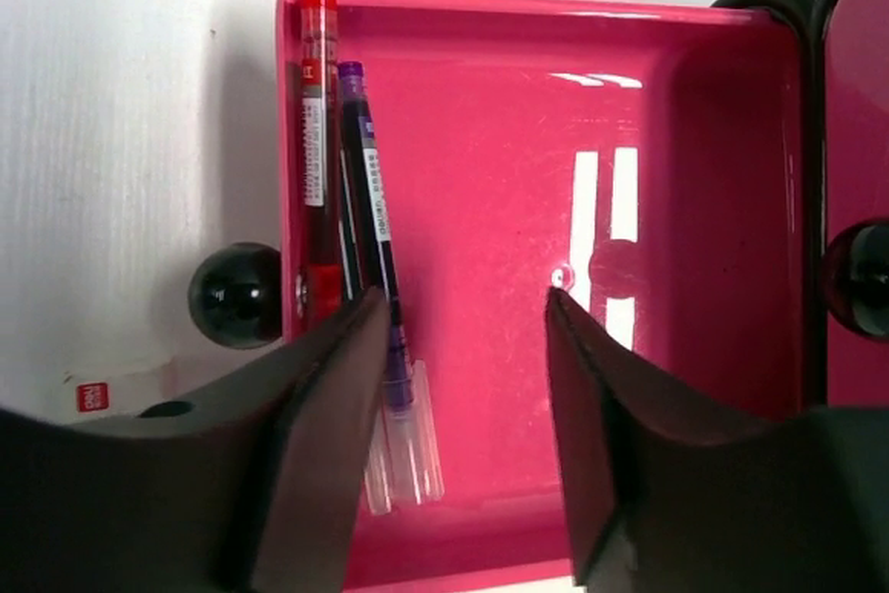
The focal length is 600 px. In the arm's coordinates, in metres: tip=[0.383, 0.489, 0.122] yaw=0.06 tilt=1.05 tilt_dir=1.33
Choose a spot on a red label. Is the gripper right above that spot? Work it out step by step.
Red label: pixel (94, 394)
Spot straight below the gripper: (399, 298)
Gap right in the image: about -0.086 m
Gap up in the image: about -0.031 m
Image right, in the arm's axes = (cos(yaw), sin(yaw)) = (cos(0.06), sin(0.06)) = (0.998, 0.060)
Image up, in the arm's axes = (-sin(yaw), cos(yaw)) = (-0.060, 0.998)
Move = gap right * image right + gap up * image up = -0.086 * (0.998, 0.060) + (-0.031) * (-0.060, 0.998) = (-0.084, -0.036) m
Target = tip + move = (0.383, 0.489) + (-0.084, -0.036) = (0.299, 0.453) m
Distance to move = sqrt((-0.084)^2 + (-0.036)^2) = 0.091 m
Lined up (within 0.02 m)? 0.091 >= 0.02, so no
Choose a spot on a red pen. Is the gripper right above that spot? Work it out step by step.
Red pen: pixel (318, 5)
Spot straight below the gripper: (399, 298)
Gap right in the image: about -0.034 m
Gap up in the image: about 0.079 m
Image right, in the arm's axes = (cos(yaw), sin(yaw)) = (cos(0.06), sin(0.06)) = (0.998, 0.060)
Image up, in the arm's axes = (-sin(yaw), cos(yaw)) = (-0.060, 0.998)
Move = gap right * image right + gap up * image up = -0.034 * (0.998, 0.060) + 0.079 * (-0.060, 0.998) = (-0.039, 0.077) m
Target = tip + move = (0.383, 0.489) + (-0.039, 0.077) = (0.344, 0.566) m
Distance to move = sqrt((-0.039)^2 + 0.077^2) = 0.086 m
Lined up (within 0.02 m)? 0.086 >= 0.02, so no
